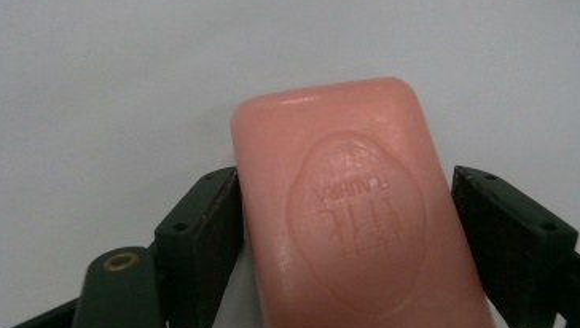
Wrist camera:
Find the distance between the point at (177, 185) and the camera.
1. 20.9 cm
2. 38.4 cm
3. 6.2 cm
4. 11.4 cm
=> 4
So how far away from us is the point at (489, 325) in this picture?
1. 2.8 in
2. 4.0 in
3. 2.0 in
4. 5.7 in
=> 1
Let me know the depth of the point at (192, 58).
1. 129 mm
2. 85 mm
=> 1
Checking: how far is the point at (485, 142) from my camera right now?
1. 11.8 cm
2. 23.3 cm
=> 1
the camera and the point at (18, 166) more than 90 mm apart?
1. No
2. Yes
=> 2
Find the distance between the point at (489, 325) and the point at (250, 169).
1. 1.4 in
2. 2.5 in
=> 2
